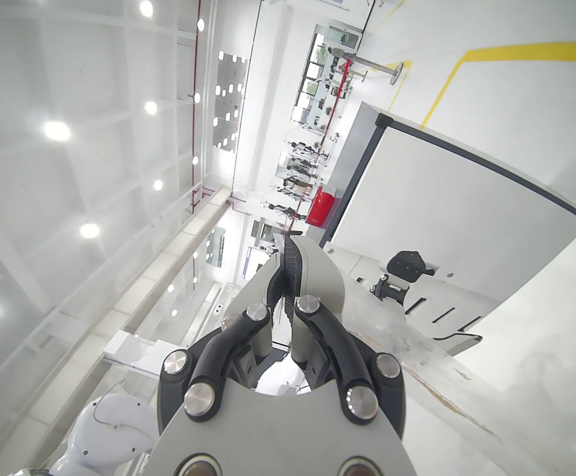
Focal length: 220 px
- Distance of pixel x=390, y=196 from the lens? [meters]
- 0.555m
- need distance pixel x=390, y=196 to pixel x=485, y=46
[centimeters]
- 193.9cm
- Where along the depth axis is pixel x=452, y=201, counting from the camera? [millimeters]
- 535mm
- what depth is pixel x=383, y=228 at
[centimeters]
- 61.4cm
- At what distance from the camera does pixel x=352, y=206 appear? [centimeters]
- 59.0cm
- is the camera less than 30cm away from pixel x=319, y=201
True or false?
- False
